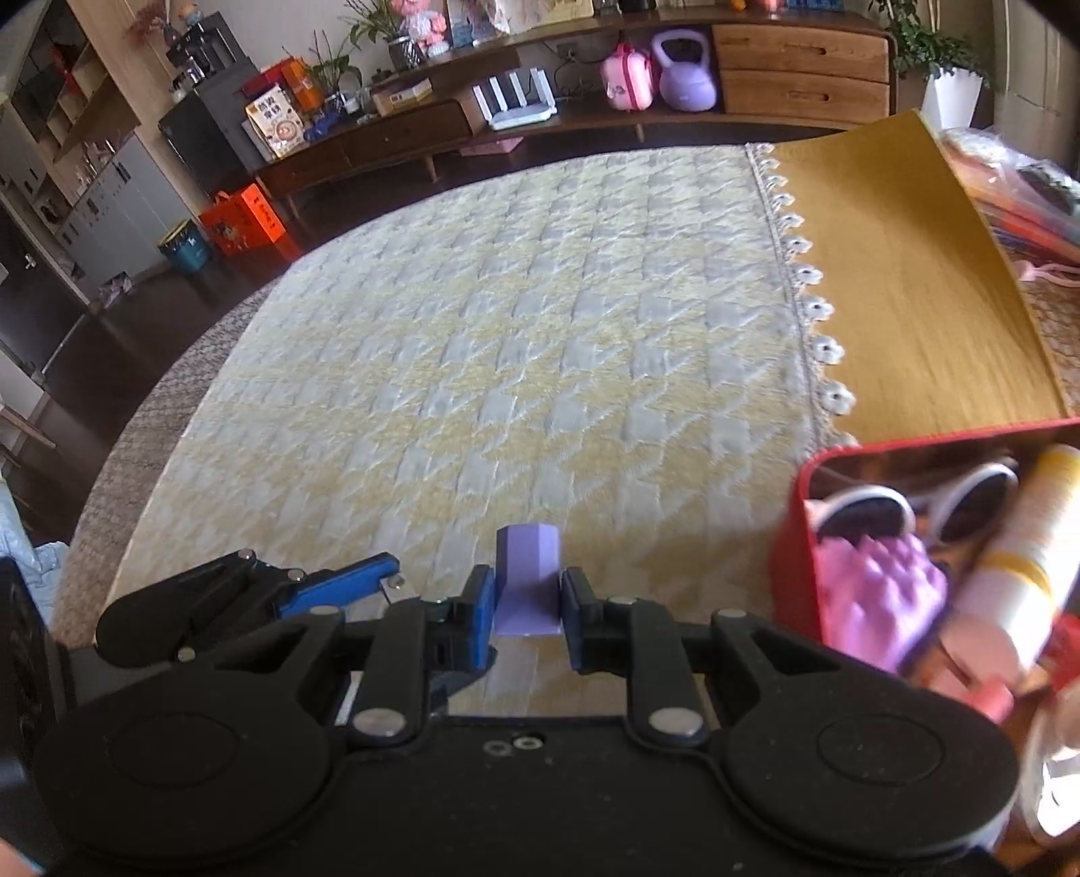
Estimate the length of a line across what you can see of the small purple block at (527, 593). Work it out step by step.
Real size ≈ 3.4 cm
Opposite edges: (527, 523), (527, 635)
Apparent size = 635 − 523 = 112 px
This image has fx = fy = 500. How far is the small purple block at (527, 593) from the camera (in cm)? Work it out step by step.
Distance = focal length × real size ÷ apparent size = 500 × 3.4 ÷ 112 = 15.2 cm
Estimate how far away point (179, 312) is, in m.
2.077
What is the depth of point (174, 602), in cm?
16.1
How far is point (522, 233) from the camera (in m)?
0.398
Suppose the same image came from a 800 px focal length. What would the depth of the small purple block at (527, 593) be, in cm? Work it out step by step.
Distance = focal length × real size ÷ apparent size = 800 × 3.4 ÷ 112 = 24.3 cm
